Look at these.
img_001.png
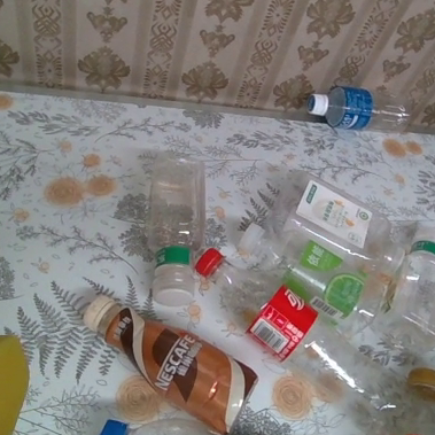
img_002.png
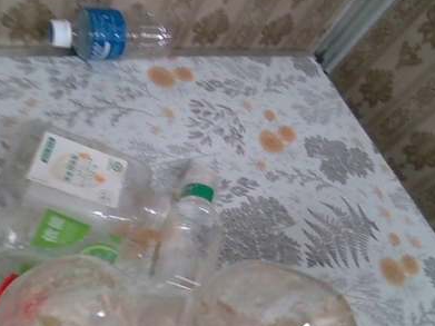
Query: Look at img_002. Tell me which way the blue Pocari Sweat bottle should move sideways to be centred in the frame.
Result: right
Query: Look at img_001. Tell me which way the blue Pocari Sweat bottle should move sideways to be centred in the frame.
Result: left
